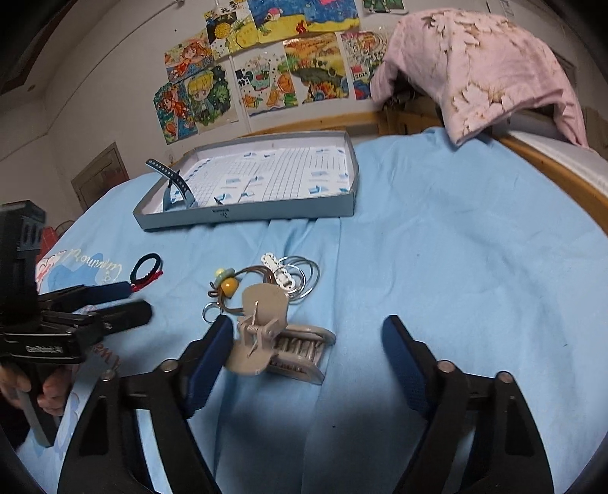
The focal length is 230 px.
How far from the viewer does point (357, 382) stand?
102 mm

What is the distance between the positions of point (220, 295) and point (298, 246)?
0.09 m

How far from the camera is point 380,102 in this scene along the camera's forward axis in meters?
0.77

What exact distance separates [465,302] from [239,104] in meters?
1.24

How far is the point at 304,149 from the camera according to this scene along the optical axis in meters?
0.42

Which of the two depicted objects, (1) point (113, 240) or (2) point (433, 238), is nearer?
(2) point (433, 238)

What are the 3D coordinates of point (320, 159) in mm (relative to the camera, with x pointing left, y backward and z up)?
(-24, -383, 169)

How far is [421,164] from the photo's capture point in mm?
267

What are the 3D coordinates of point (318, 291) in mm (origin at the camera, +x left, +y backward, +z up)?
(-9, -173, -26)

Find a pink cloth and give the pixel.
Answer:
(478,64)

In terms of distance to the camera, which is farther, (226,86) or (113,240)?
(226,86)

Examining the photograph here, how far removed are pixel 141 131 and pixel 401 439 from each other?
1.68 meters

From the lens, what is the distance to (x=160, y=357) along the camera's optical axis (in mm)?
146

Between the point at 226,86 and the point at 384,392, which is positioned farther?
the point at 226,86

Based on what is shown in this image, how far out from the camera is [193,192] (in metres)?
0.35

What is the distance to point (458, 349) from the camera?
0.09m

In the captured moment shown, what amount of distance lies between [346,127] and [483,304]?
1.08m

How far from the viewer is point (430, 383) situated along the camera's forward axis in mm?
63
